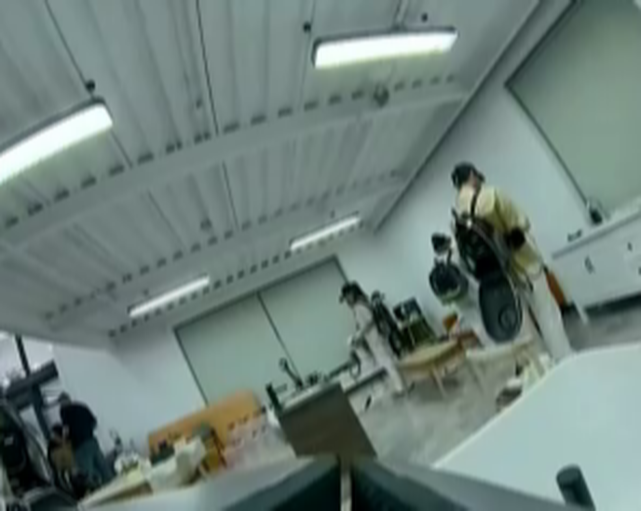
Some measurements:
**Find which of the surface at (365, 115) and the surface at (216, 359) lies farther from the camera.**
The surface at (216, 359)

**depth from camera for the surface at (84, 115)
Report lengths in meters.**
1.49 m

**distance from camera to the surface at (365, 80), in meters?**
2.84 m

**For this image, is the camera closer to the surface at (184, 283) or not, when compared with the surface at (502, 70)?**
Nope

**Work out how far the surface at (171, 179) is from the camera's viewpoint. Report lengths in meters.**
2.49 m

